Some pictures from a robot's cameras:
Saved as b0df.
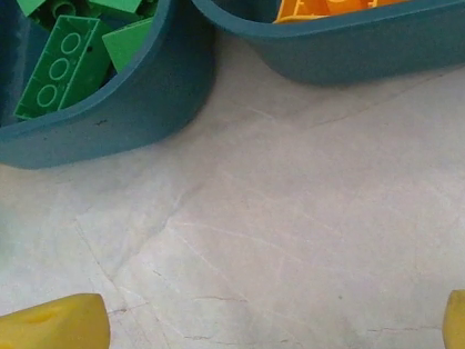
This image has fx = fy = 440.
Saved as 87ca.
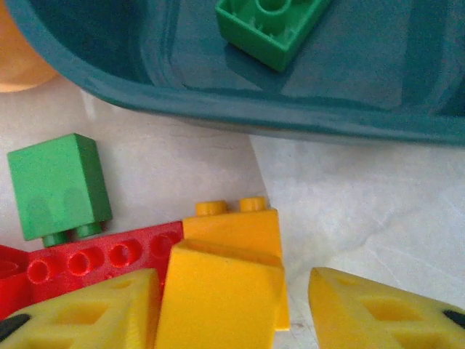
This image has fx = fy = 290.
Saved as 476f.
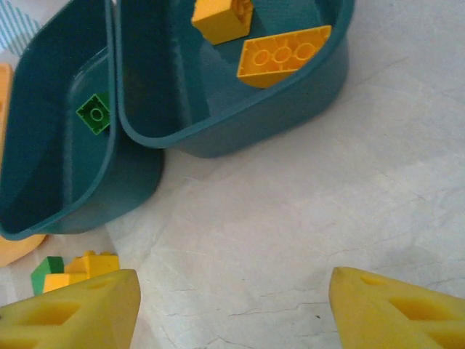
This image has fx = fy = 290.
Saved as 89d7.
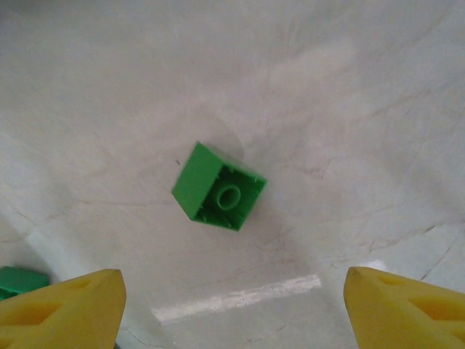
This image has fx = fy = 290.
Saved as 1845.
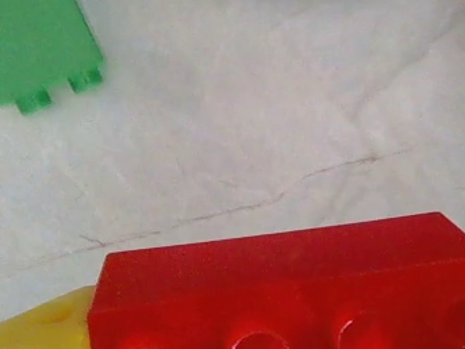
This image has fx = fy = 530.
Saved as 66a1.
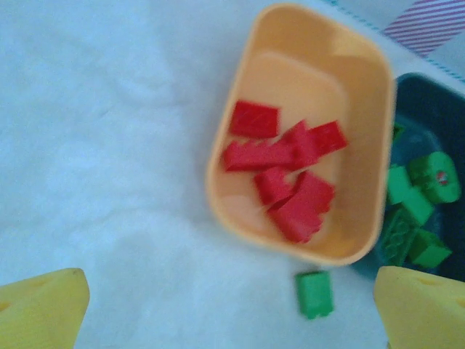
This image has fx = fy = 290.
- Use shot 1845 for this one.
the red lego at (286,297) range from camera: 0.071 m
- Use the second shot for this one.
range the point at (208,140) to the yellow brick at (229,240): 0.052 m
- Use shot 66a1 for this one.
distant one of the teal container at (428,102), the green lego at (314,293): the teal container
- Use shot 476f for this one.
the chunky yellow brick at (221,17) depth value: 0.232 m
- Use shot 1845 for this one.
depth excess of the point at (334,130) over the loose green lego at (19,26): 0.033 m
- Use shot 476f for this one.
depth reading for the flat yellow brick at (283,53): 0.200 m
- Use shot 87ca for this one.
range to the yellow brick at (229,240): 0.092 m
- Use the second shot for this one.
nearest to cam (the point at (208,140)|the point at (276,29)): the point at (276,29)
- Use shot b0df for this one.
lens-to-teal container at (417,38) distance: 0.144 m
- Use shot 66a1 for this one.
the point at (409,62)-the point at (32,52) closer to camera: the point at (32,52)
